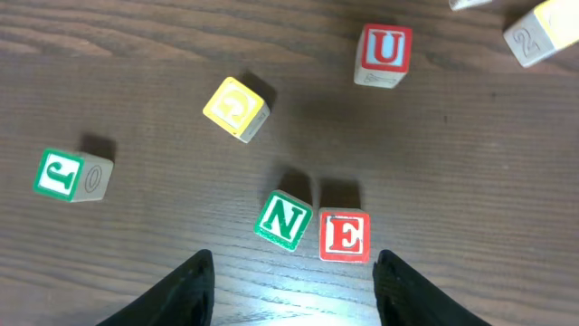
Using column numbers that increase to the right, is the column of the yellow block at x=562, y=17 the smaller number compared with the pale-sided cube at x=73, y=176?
No

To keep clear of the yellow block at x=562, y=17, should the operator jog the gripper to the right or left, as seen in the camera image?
Left

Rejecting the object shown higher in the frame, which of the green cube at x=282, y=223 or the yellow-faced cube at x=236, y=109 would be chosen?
The green cube

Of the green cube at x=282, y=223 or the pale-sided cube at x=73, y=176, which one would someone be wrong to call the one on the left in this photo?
The green cube

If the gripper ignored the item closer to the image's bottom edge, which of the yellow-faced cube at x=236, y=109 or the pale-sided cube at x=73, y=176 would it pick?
The yellow-faced cube

